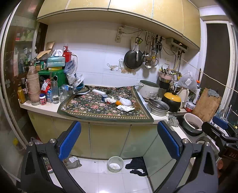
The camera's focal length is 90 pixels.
Which is the more faraway one, the counter at (44, 107) or the bowl at (115, 164)? Answer: bowl
Which is the more faraway one, the orange at (118, 102) or the rice cooker at (149, 89)? Answer: rice cooker
Which is the more faraway one, the cloth at (95, 108) or the spot at (142, 153)? Answer: spot at (142, 153)
Which is the more faraway one, the spot at (82, 91) or the spot at (178, 131)? Answer: spot at (82, 91)
What's the depth of the spot at (137, 32) in this frame, in millimeters? A rough figure will do. Answer: 841
what is distance between the orange at (118, 102) and the counter at (44, 107)
(Unit: millimeters) A rough figure will do. Answer: 642
Is the spot at (176, 39) at less than 460 mm from the camera? Answer: No.
